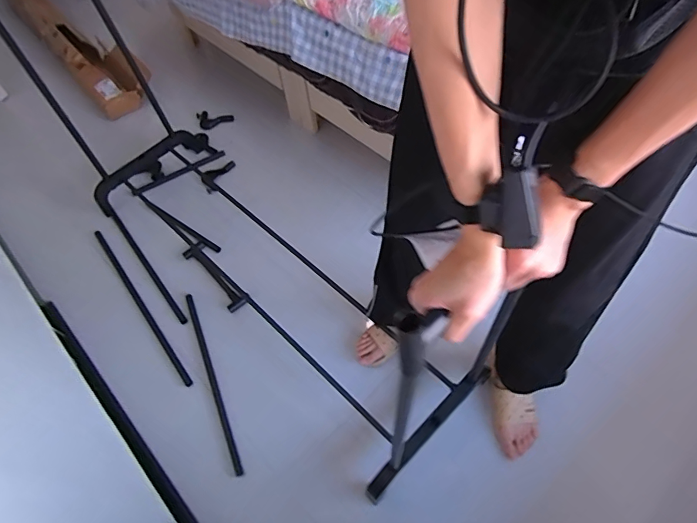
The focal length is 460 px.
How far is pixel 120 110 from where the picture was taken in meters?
1.90

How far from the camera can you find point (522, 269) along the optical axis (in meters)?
0.47

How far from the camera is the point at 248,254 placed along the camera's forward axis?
1554mm

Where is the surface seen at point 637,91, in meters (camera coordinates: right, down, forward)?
(0.247, -0.145, 0.389)

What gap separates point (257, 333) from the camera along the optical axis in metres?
1.39

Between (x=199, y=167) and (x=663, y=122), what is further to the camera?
(x=199, y=167)

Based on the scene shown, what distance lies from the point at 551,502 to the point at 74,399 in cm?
160.5

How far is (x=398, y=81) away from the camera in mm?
1213

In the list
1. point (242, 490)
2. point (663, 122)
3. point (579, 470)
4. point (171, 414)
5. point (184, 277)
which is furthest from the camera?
point (579, 470)

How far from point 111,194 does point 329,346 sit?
95.0 centimetres

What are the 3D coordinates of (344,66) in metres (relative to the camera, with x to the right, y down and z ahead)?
(-0.011, -0.569, 1.328)

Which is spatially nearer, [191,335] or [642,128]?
[642,128]

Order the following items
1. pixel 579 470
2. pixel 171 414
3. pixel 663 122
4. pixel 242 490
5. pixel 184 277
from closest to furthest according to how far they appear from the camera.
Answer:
pixel 663 122, pixel 242 490, pixel 171 414, pixel 184 277, pixel 579 470

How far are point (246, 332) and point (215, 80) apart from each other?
4.398ft

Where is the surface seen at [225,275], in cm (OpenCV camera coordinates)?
(-40.4, 4.6, 150.3)

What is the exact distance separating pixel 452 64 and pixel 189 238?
4.550ft

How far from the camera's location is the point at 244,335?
4.539 ft

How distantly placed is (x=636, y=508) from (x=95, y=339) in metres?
1.79

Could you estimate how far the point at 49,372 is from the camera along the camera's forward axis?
4.526 ft

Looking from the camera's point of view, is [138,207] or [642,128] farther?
[138,207]

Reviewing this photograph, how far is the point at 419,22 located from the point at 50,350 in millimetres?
1532

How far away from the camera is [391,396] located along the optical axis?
1.25 meters

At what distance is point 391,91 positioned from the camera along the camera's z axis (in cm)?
124.3
